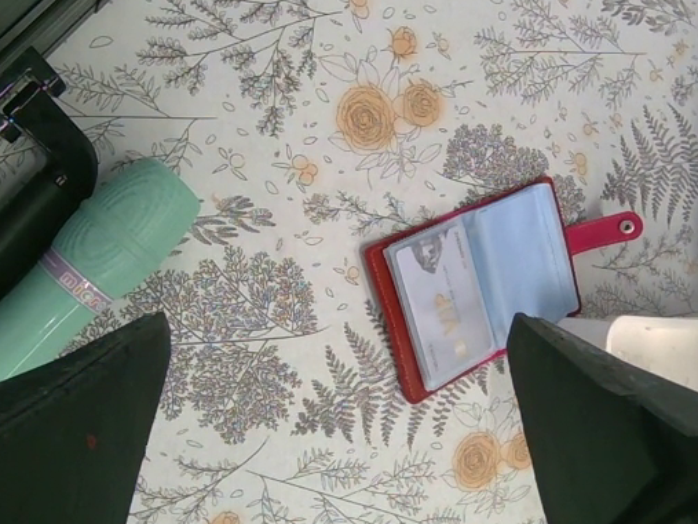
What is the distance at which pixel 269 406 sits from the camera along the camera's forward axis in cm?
33.5

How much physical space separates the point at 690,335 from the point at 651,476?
0.48 meters

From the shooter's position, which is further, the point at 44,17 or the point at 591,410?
the point at 44,17

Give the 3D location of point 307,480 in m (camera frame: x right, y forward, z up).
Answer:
(-0.024, 0.347, -0.128)

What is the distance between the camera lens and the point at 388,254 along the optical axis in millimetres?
356

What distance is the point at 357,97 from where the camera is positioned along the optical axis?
35.3cm

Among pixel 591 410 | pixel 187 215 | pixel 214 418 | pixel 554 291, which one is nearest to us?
pixel 591 410

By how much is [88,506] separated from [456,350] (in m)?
0.30

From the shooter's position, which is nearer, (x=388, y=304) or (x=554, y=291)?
(x=388, y=304)

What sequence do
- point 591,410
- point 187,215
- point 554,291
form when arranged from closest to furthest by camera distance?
1. point 591,410
2. point 187,215
3. point 554,291

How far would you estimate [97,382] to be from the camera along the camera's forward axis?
0.347ft

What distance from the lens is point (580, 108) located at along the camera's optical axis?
0.43 metres

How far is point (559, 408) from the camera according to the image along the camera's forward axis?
0.12 m

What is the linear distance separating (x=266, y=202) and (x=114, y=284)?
0.326 ft

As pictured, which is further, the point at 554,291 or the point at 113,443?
the point at 554,291

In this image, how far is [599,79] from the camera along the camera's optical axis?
1.451 ft

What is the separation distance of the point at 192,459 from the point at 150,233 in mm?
129

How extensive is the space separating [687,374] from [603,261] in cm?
13.8

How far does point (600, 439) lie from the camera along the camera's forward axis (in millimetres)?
98

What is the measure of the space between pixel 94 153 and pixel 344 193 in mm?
140

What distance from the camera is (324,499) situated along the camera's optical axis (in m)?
0.35

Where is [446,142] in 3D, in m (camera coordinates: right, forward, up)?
(0.063, 0.383, 0.077)

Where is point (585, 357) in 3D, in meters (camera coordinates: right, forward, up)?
(0.044, 0.110, -0.018)
